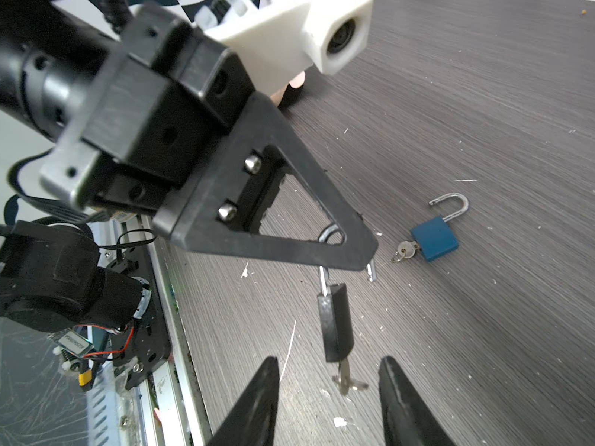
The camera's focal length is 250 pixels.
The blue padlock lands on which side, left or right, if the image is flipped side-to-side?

left

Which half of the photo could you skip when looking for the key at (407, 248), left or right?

left

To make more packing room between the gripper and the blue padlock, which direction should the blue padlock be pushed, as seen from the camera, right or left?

right

